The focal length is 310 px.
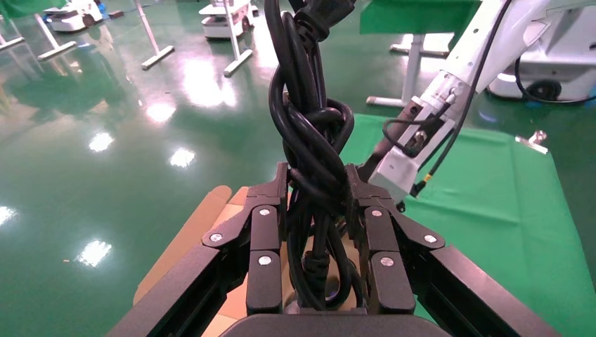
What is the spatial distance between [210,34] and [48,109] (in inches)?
68.41

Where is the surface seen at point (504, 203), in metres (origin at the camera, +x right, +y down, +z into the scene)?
(0.436, 0.066, 0.641)

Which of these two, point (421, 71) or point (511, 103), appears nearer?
point (511, 103)

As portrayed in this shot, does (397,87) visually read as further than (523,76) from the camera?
Yes

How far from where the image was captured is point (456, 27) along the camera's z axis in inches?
63.53

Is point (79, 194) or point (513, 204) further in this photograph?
point (79, 194)

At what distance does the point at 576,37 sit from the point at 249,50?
99.40 inches

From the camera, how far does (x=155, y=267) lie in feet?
1.86

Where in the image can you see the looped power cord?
[313,126]

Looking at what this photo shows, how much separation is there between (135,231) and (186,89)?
4.968 ft

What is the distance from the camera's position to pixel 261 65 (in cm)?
285.1

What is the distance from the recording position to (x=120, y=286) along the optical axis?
1.26 m

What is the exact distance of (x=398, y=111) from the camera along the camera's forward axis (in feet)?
6.93

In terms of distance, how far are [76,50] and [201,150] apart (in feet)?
9.24

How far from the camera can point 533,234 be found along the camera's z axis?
58.2cm

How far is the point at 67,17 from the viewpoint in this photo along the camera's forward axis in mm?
4141

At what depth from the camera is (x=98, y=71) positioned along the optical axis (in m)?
3.04

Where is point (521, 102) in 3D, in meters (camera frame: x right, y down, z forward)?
(1.529, -0.476, 2.076)
